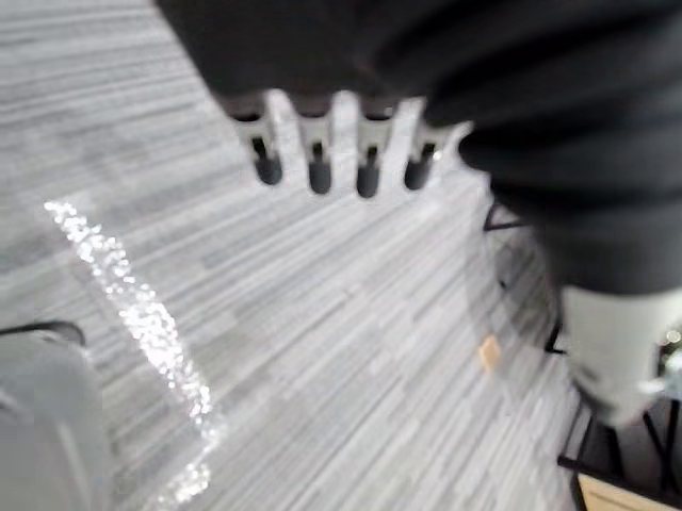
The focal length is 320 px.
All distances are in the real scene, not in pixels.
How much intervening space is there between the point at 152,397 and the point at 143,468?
0.360 feet

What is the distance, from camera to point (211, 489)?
0.572 m

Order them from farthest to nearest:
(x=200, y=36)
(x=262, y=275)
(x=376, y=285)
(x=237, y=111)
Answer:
(x=376, y=285) → (x=262, y=275) → (x=237, y=111) → (x=200, y=36)

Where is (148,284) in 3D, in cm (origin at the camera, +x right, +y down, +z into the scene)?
(-32.9, 3.2, 52.8)

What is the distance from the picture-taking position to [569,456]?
152.1cm

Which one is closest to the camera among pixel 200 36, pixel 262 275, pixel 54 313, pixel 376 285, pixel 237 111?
pixel 200 36

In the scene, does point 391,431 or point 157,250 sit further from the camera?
point 391,431

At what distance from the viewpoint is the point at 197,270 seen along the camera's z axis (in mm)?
574

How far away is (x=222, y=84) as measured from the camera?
0.081 meters

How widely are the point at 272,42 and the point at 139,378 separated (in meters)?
0.594

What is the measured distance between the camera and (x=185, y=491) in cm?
54.8

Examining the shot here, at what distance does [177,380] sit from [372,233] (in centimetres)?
53.1

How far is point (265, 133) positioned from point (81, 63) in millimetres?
602

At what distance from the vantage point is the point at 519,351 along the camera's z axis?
4.199ft

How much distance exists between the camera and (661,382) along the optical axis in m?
0.148

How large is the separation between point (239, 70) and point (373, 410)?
84.6 centimetres

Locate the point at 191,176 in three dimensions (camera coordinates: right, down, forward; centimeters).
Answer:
(-28.3, -15.9, 57.7)

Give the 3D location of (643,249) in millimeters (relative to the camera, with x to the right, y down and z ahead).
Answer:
(67, -4, 73)

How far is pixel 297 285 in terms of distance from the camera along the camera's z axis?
2.284ft

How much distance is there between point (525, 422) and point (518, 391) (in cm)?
14.2

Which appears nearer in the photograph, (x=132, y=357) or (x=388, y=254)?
(x=132, y=357)

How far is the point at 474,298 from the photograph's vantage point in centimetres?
110.3
